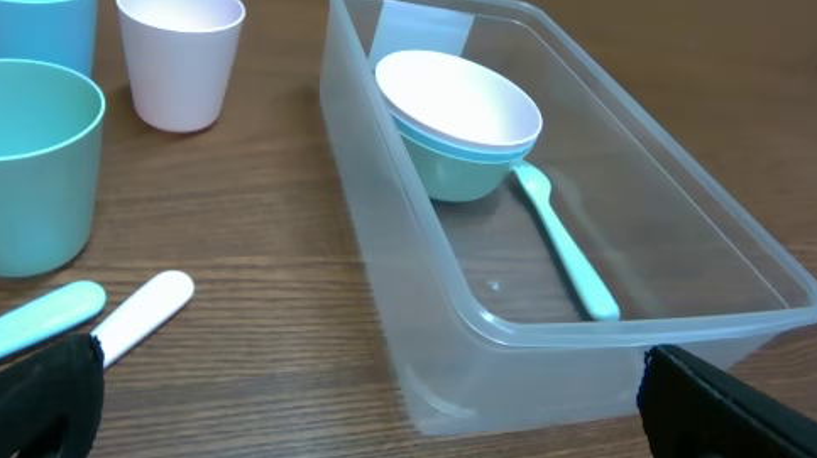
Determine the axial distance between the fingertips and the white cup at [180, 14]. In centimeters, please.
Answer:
Approx. 30.8cm.
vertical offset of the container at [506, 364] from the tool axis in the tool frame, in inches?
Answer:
The gripper's vertical error to the container at [506, 364], expressed in its own frame, is 3.1in down.
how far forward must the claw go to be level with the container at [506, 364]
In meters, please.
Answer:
About 0.075m.
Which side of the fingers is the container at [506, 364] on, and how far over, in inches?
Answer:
1.9in to the right to line up with the container at [506, 364].
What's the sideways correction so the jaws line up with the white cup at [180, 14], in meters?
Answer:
0.133m to the left to line up with the white cup at [180, 14].
